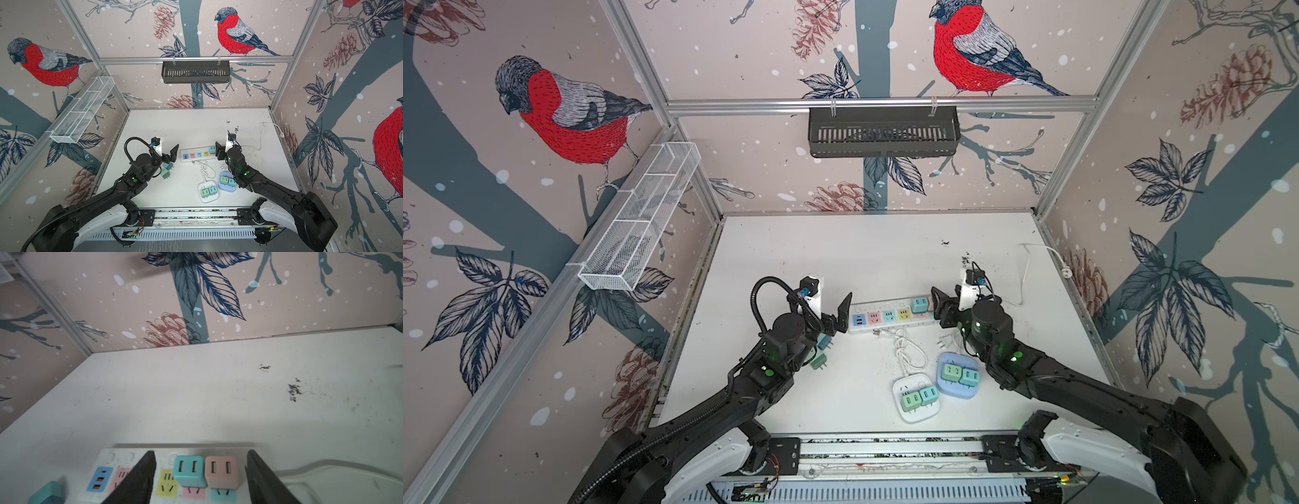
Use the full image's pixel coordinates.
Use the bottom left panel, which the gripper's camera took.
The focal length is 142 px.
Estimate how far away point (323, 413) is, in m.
0.27
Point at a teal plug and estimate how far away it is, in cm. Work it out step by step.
Pixel: (189, 469)
Endpoints: (172, 471), (203, 472)
Apparent size = √((203 - 172)² + (472 - 471)²) = 31 px
Real size ≈ 4.1 cm
Distance = focal length × real size / apparent size = 142 × 4.1 / 31 = 18.8 cm
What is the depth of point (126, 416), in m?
0.37
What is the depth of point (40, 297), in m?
0.56
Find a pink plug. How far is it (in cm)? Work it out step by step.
Pixel: (221, 472)
Endpoints: (204, 473), (239, 473)
Apparent size = 239 - 204 = 35 px
Real size ≈ 4.1 cm
Distance = focal length × real size / apparent size = 142 × 4.1 / 35 = 16.6 cm
